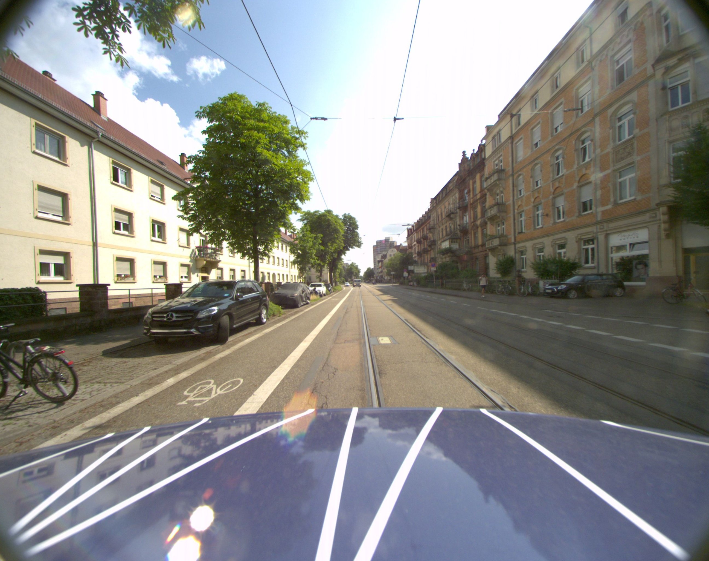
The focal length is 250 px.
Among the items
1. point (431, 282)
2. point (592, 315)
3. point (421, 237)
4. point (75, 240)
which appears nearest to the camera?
point (592, 315)

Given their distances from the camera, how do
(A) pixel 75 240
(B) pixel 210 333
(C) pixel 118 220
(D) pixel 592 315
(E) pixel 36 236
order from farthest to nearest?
1. (C) pixel 118 220
2. (A) pixel 75 240
3. (E) pixel 36 236
4. (D) pixel 592 315
5. (B) pixel 210 333

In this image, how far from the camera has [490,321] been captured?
8.97 meters

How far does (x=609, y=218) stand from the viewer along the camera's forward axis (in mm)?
16862

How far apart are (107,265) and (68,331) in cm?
973

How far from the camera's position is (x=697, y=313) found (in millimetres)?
9241

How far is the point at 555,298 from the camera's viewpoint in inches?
625

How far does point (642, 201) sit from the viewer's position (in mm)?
14862

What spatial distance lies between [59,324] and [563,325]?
15.3m

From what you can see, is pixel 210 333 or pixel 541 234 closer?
pixel 210 333

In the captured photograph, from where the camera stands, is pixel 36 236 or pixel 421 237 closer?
pixel 36 236

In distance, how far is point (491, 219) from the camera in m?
31.0

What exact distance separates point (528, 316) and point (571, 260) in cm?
1494

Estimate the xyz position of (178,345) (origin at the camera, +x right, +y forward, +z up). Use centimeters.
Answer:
(-512, 718, -179)

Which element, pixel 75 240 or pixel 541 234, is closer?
pixel 75 240

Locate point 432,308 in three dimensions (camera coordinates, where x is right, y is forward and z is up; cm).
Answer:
(411, 1328, -135)

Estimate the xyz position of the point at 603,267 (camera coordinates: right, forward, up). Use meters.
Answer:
(17.33, 17.45, 1.09)

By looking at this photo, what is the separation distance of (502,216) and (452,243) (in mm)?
13286

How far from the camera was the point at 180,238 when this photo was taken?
69.0ft

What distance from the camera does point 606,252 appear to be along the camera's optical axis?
17.2 metres

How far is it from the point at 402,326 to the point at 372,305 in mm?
7261

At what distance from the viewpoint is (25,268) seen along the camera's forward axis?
36.3ft

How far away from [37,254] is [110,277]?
3517 millimetres
